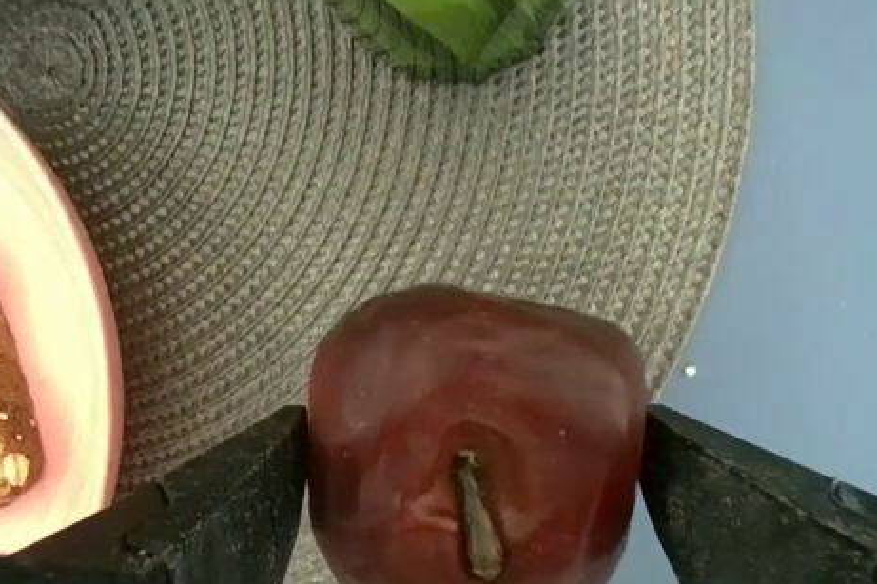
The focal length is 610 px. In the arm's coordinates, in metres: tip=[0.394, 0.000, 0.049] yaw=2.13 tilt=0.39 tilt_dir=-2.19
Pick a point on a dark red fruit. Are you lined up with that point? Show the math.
Dark red fruit: at (476, 474)
Where the gripper would land: (468, 427)
Gap right in the picture ~ 0.002 m
Gap up in the picture ~ -0.002 m
Picture right, in the arm's axes = (cos(yaw), sin(yaw)) = (cos(2.13), sin(2.13)) = (-0.531, 0.848)
Picture up, in the arm's axes = (-sin(yaw), cos(yaw)) = (-0.848, -0.531)
Move = gap right * picture right + gap up * picture up = 0.002 * (-0.531, 0.848) + (-0.002) * (-0.848, -0.531) = (0.001, 0.003) m
Goal = tip + move = (0.394, 0.000) + (0.001, 0.003) = (0.395, 0.003) m
Distance to move = sqrt(0.001**2 + 0.003**2) = 0.003 m
Lined up (within 0.02 m)? 0.003 < 0.02, so yes
